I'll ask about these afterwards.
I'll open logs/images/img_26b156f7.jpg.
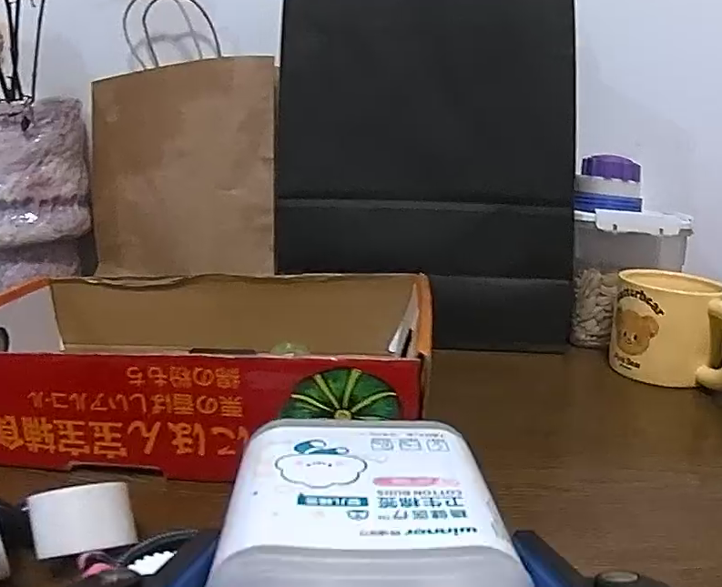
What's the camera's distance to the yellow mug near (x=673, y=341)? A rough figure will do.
19 inches.

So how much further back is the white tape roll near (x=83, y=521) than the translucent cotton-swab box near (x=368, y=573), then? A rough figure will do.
5 inches.

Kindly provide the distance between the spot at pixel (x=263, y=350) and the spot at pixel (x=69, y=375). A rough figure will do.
9 inches.

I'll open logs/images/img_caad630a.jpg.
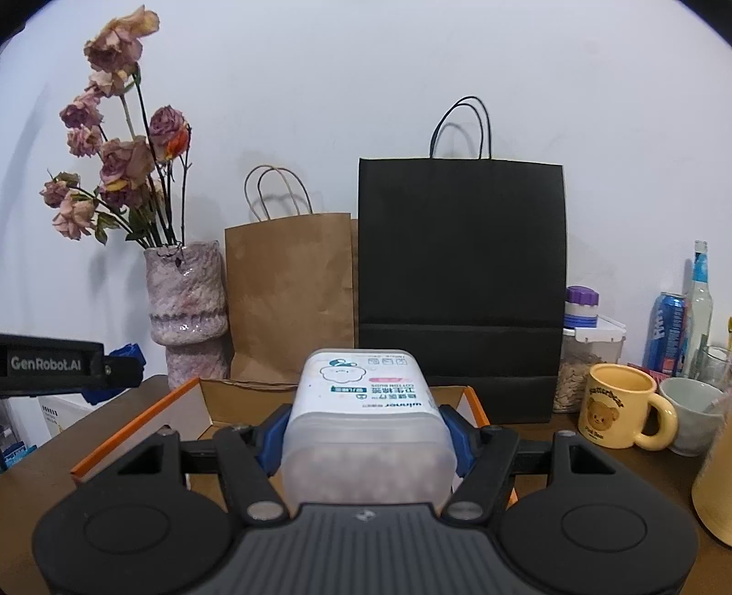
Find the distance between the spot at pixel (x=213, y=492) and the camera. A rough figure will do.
11 inches.

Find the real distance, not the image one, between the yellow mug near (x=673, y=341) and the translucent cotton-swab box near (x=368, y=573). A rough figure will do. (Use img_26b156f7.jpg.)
17 inches.

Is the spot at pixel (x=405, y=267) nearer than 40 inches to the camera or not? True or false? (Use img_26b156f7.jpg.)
True.

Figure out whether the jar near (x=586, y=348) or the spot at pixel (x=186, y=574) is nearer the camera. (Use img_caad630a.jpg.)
The spot at pixel (x=186, y=574).

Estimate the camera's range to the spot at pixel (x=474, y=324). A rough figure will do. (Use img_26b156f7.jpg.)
23 inches.

